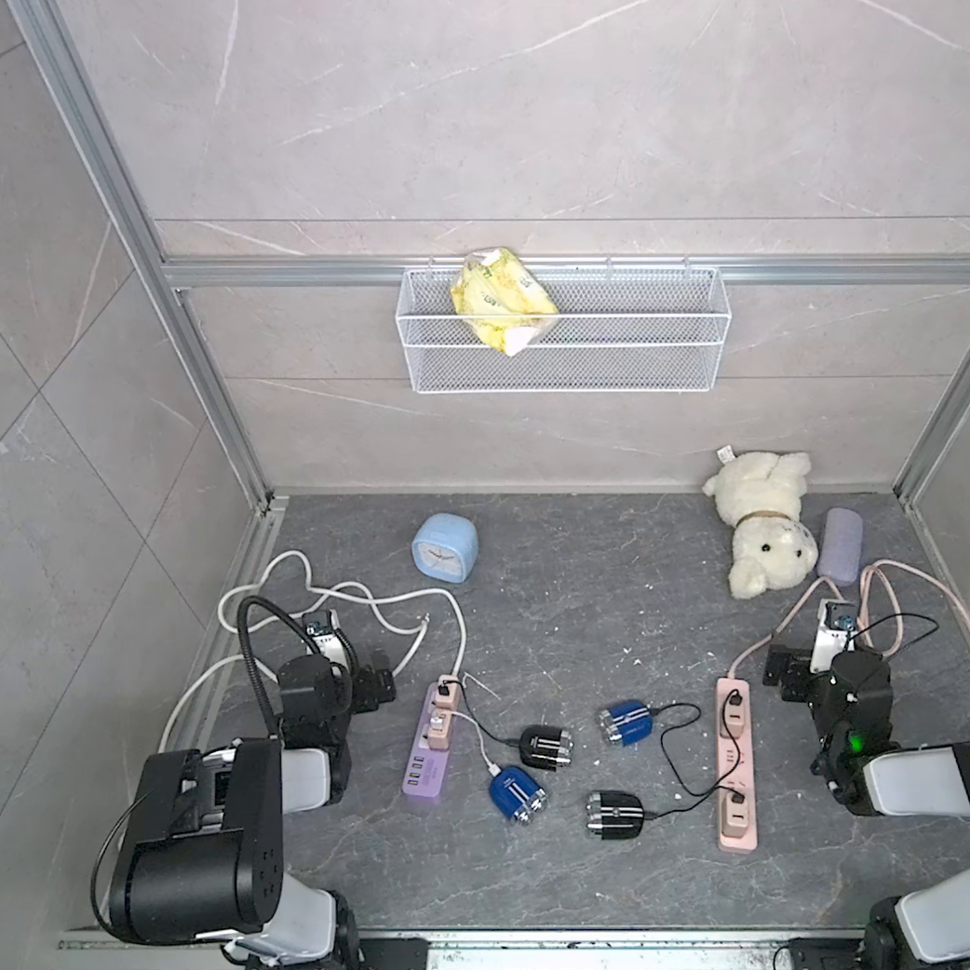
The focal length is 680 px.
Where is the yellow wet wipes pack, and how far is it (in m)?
(502, 302), 0.881 m
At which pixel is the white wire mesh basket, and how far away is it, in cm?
(610, 332), 90.8 cm
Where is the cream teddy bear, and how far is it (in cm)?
(760, 491), 111.0 cm
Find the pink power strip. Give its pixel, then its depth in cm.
(733, 713), 87.6 cm
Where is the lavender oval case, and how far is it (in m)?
(842, 531), 1.140 m
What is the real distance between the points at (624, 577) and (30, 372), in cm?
81.6
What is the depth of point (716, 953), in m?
0.778
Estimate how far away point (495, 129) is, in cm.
81.0
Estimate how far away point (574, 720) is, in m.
0.951
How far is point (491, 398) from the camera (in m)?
1.111
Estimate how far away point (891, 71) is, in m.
0.772
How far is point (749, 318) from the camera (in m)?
1.007
